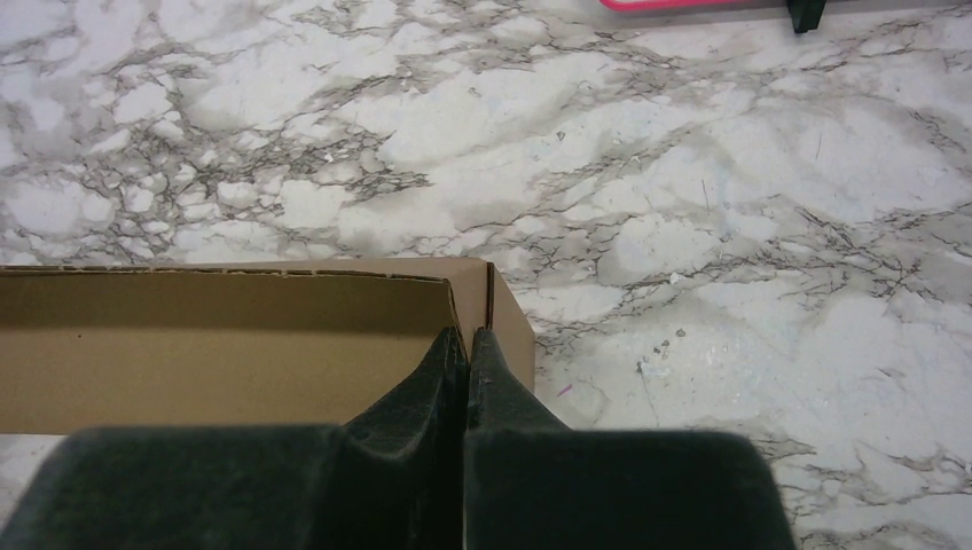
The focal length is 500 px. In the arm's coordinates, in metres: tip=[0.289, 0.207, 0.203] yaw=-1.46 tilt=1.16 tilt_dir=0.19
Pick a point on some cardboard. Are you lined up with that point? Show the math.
Cardboard: at (268, 343)
Where the gripper would land if it went straight down: (537, 384)
Offset right in the image ~ -0.077 m
Offset up in the image ~ 0.004 m
Image right, in the arm's axes = (cos(yaw), sin(yaw)) = (cos(-1.46), sin(-1.46)) = (0.111, -0.994)
Image up, in the arm's axes = (-sin(yaw), cos(yaw)) = (0.994, 0.111)
Move = offset right * image right + offset up * image up = -0.077 * (0.111, -0.994) + 0.004 * (0.994, 0.111) = (-0.005, 0.077) m
Goal = tip + move = (0.289, 0.207) + (-0.005, 0.077) = (0.284, 0.284) m
Distance to move = sqrt((-0.005)**2 + 0.077**2) = 0.077 m
Lined up (within 0.02 m)? 0.077 >= 0.02, so no
